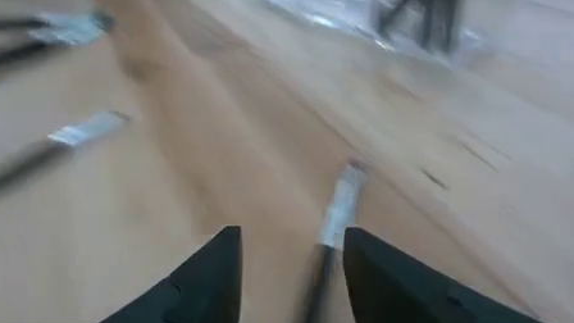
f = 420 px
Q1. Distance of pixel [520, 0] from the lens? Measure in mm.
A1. 329 millimetres

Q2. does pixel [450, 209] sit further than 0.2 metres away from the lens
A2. no

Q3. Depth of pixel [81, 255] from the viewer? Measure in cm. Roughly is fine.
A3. 14 centimetres

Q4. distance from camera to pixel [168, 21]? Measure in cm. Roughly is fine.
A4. 31 centimetres

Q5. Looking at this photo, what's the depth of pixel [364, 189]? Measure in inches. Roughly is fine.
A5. 6 inches

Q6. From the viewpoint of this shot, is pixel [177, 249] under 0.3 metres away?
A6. yes

